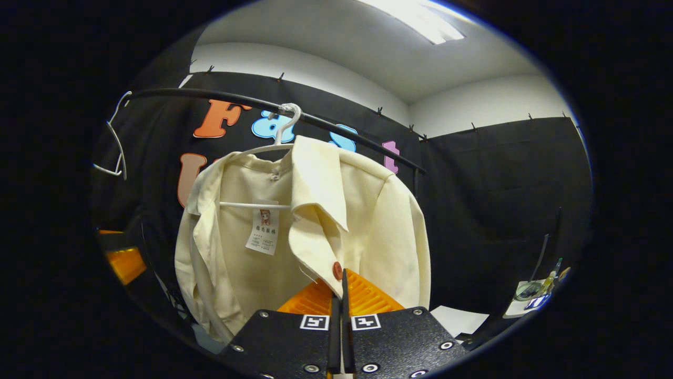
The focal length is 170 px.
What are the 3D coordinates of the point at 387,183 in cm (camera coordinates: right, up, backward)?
(6.1, 1.3, -19.7)

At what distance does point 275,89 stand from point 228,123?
41.7 cm

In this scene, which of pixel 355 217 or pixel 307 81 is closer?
pixel 355 217

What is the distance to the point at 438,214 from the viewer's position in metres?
1.196

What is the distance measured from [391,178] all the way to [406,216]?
5.7 centimetres

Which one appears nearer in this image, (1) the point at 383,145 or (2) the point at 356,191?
(2) the point at 356,191

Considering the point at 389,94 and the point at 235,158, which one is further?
the point at 389,94

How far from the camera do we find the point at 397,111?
229.2 cm

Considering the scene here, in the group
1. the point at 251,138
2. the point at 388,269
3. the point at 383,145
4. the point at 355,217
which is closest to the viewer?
the point at 388,269

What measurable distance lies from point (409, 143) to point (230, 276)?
159.9 centimetres

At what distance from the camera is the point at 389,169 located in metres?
1.241

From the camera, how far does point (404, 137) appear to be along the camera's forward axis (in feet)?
4.437

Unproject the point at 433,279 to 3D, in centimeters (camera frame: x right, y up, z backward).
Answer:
(76.6, -77.6, -102.1)

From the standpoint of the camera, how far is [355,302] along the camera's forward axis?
0.284ft

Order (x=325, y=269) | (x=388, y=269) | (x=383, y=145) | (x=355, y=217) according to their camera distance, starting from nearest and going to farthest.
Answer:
(x=325, y=269) → (x=388, y=269) → (x=355, y=217) → (x=383, y=145)

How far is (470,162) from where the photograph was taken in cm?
103.3

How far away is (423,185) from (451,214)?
419 mm

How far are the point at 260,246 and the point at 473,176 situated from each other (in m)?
1.426

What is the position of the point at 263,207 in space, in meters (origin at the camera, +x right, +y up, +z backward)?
(-0.115, -0.025, -0.244)

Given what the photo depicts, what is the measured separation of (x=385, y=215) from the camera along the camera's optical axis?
0.183 m

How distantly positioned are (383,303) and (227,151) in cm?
90.9

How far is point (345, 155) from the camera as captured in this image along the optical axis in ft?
0.680

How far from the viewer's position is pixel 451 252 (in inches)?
38.99
